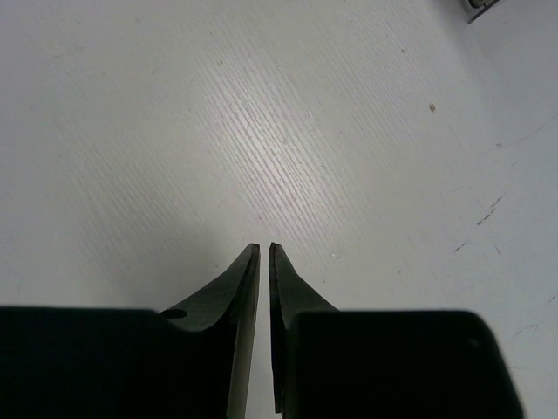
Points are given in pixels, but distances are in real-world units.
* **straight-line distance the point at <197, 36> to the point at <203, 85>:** 40 millimetres
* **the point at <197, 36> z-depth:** 272 millimetres
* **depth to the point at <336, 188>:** 290 millimetres
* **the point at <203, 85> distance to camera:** 273 millimetres
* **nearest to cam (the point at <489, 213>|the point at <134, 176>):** the point at <134, 176>
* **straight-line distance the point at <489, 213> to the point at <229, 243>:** 236 millimetres
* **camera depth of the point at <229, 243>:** 278 millimetres
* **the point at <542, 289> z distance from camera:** 319 millimetres
